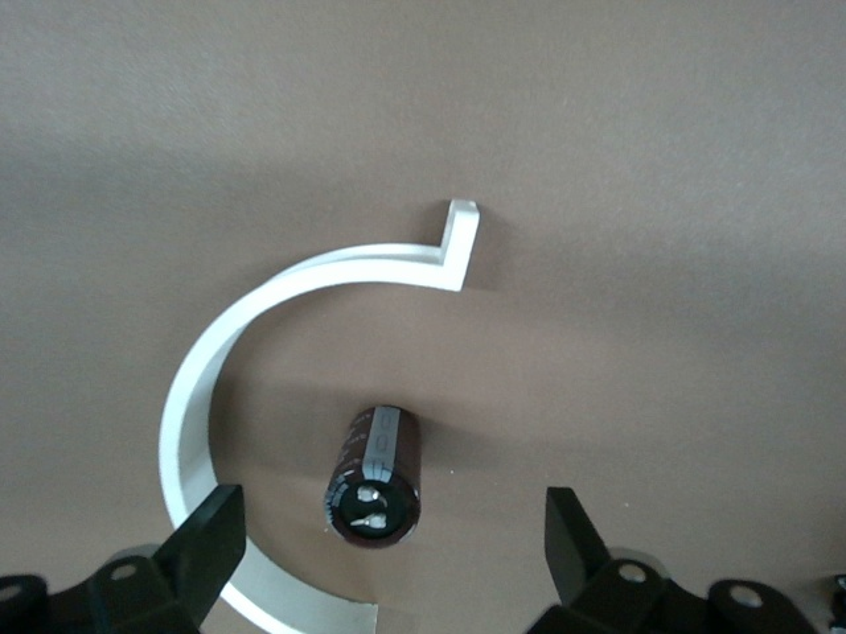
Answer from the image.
Input: From the jaws, how far left or right is the white curved clip? Round it.
Output: left 2 inches
Input: Along the gripper's pointing direction, would the white curved clip lie beyond a 2 inches advance?
Output: no
